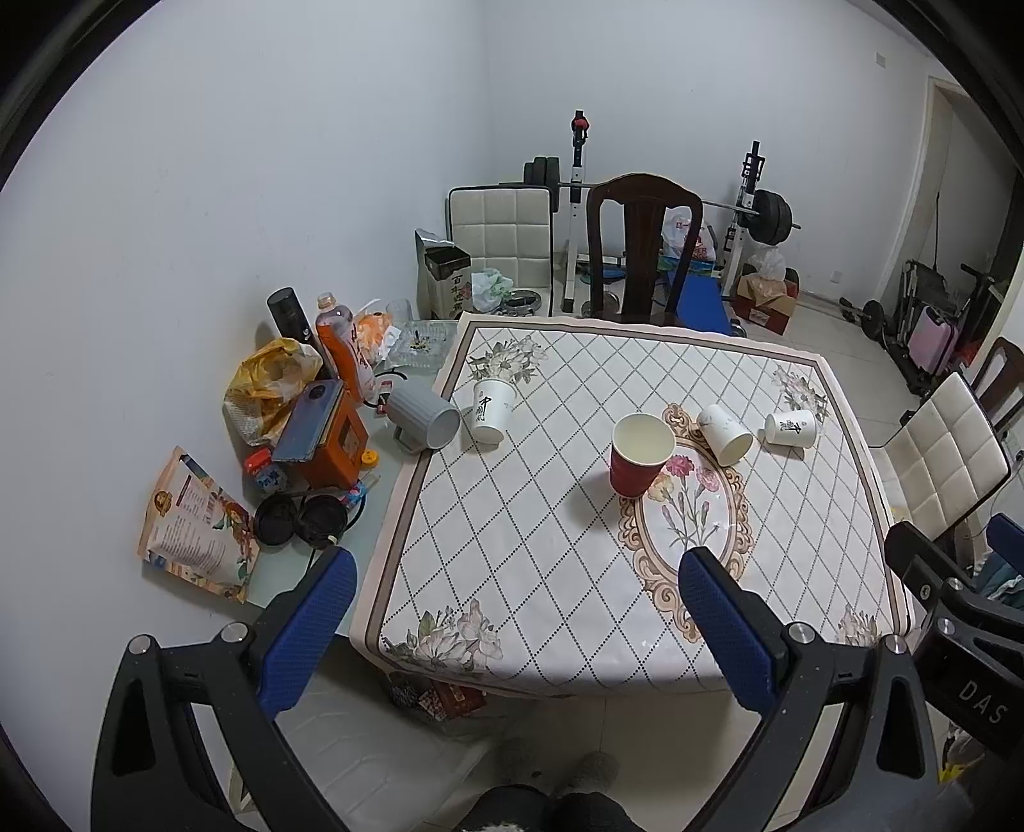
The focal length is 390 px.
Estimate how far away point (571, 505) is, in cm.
56.6
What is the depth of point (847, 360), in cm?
185.2
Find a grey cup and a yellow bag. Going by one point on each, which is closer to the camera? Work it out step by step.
Grey cup: at (424, 420), depth ≈ 58.8 cm
Yellow bag: at (264, 385), depth ≈ 52.2 cm
Comparison: 52.2 < 58.8
Answer: yellow bag
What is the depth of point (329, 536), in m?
0.519
